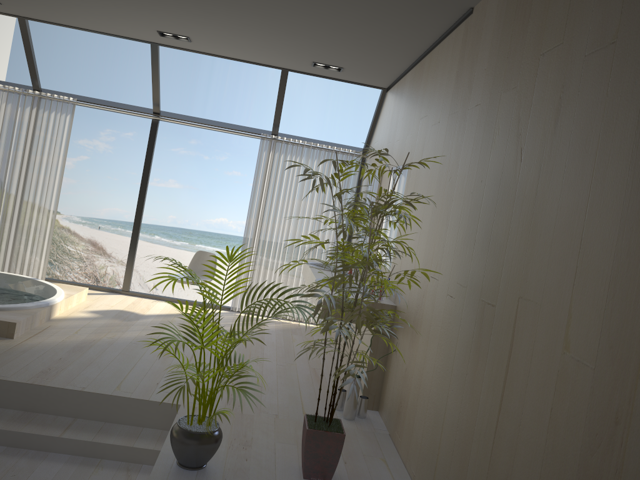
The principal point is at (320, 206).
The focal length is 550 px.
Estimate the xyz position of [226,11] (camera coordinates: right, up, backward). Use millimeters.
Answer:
(-728, 1521, -4311)

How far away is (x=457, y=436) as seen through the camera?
253 cm

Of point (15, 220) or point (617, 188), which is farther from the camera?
point (15, 220)

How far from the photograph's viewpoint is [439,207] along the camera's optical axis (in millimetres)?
3399

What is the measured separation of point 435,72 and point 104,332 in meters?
3.46

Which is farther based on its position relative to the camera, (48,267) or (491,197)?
(48,267)

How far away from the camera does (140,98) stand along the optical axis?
15900mm

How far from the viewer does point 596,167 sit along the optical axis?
180 centimetres

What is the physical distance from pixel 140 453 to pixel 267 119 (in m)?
14.1

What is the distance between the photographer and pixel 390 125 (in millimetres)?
5433

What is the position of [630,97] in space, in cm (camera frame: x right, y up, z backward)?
(95, 33, -169)

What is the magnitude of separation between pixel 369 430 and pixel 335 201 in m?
3.21

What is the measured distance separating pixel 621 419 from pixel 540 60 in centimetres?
148

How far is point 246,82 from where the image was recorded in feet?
54.5

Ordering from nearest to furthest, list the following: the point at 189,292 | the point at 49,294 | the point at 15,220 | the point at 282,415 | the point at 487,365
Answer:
the point at 487,365 < the point at 282,415 < the point at 49,294 < the point at 15,220 < the point at 189,292

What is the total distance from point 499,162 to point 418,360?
1.33m

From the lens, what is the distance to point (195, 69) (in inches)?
644

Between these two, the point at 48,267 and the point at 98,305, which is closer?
the point at 98,305

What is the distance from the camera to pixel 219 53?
5.68 metres

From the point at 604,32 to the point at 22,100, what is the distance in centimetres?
606

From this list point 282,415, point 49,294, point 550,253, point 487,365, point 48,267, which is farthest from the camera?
point 48,267

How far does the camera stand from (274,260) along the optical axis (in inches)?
251

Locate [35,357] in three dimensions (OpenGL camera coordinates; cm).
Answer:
(-199, -105, -387)
